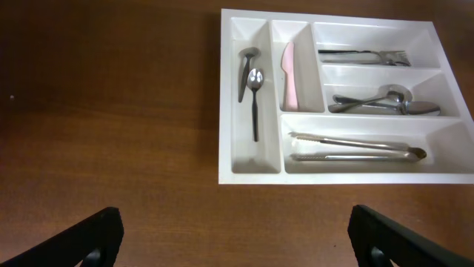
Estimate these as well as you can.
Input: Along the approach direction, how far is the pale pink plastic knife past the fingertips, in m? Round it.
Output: 0.35 metres
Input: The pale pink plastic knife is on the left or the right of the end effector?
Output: right
